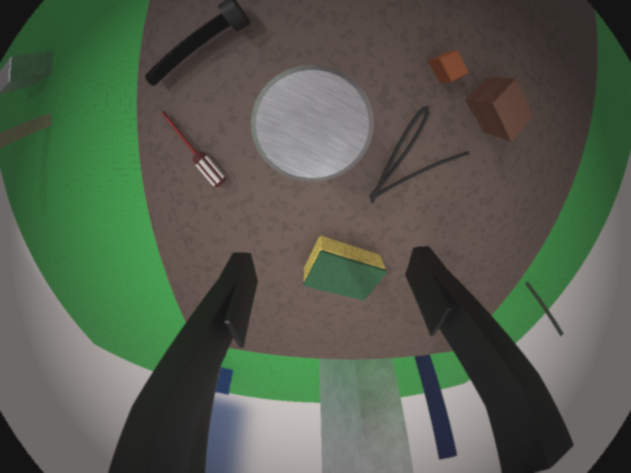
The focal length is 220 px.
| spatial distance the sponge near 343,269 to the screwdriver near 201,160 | 21.2 cm |
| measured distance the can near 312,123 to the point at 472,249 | 34.1 cm |
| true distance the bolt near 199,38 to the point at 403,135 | 23.7 cm |
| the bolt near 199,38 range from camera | 13.5 cm |
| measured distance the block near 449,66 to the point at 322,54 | 12.8 cm |
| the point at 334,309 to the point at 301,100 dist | 34.3 cm |
